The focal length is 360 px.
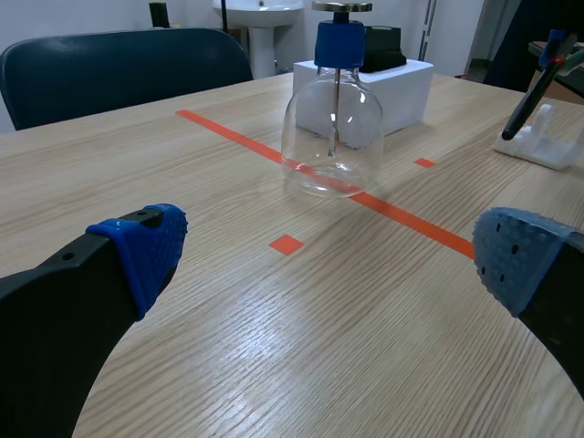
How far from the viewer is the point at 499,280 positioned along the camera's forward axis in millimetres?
96

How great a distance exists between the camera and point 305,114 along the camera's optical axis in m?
0.298

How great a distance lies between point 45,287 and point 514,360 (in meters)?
0.224

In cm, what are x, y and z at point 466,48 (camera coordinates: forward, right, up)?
(243.8, 117.7, 121.4)

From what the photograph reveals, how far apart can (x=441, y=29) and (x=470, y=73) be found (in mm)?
582

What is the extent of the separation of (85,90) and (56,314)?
61.2 cm

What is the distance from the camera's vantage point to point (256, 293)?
234mm

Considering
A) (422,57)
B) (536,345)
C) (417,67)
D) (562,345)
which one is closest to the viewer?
(562,345)

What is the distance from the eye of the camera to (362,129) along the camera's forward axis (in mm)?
297

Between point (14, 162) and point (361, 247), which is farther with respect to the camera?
point (14, 162)

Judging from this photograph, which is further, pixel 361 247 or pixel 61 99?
pixel 61 99

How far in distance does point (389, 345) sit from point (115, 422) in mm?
144

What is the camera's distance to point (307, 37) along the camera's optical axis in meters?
2.519

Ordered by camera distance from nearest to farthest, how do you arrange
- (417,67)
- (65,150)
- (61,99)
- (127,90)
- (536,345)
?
(536,345) → (65,150) → (417,67) → (61,99) → (127,90)

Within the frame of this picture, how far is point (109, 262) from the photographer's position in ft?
0.263

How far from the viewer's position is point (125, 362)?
189 mm

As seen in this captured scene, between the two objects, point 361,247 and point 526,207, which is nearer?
point 361,247

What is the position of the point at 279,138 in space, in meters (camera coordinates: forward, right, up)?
(0.446, -0.019, 0.108)

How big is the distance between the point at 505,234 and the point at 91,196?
332 mm

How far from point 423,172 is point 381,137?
0.307 ft

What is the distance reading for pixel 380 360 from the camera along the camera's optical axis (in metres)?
0.196

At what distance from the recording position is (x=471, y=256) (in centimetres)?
26.9

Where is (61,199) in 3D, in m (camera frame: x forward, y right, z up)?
(0.316, -0.208, 0.023)
